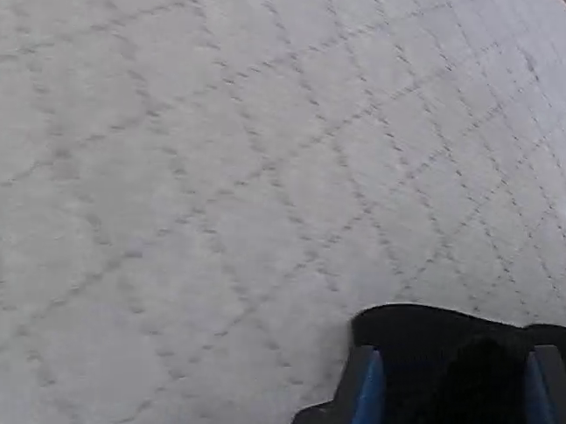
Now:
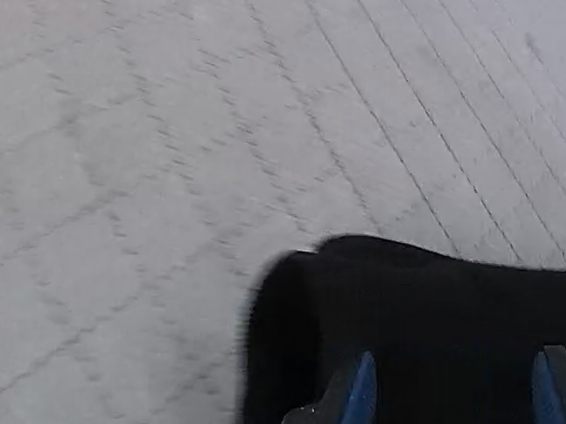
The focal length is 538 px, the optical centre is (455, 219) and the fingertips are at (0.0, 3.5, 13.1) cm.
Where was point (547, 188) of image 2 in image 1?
[546, 224]
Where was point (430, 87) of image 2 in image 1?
[446, 113]
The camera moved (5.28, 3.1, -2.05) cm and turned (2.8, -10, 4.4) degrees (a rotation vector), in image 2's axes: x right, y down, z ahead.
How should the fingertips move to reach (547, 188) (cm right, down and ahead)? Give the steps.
Same point in image 1: (546, 224)
Lens distortion: small
Corrected for the turn = (546, 224) rotated by (-2.8, 10, -4.4) degrees = (648, 240)
Parallax in x = 648 − 547 = 101 px
Pixels from centre = 648 − 455 = 193 px
Depth = (focal length × move right − pixels from centre × move ahead) ÷ parallax = (538 × 5.28 − 193 × (-2.05)) ÷ 101 = (2840.64 − (-395.65)) ÷ 101 = 3236.29 ÷ 101 = 32.0 cm
Right of the camera = (x − centre x) × depth ÷ focal length = (547 − 455) × 32.0 ÷ 538 = 5.5 cm
Down from the camera = (y − centre y) × depth ÷ focal length = (188 − 219) × 32.0 ÷ 538 = -1.8 cm
From the fingertips = (right, down, depth) − fingertips = (5.5, -1.8, 32.0) − (0.0, 3.5, 13.1) = (5.5, -5.3, 18.9) cm
Between the fingers? no
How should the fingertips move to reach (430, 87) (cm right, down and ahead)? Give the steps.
Same point in image 1: (446, 113)
Lens distortion: small
Corrected for the turn = (446, 113) rotated by (-2.8, 10, -4.4) degrees = (533, 136)
Parallax in x = 533 − 430 = 103 px
Pixels from centre = 533 − 455 = 78 px
Depth = (focal length × move right − pixels from centre × move ahead) ÷ parallax = (538 × 5.28 − 78 × (-2.05)) ÷ 103 = (2840.64 − (-159.9)) ÷ 103 = 3000.54 ÷ 103 = 29.1 cm
Right of the camera ≈ -1.3 cm
Down from the camera ≈ -7.3 cm
From the fingertips = (right, down, depth) − fingertips = (-1.3, -7.3, 29.1) − (0.0, 3.5, 13.1) = (-1.3, -10.8, 16.0) cm
Between the fingers? no
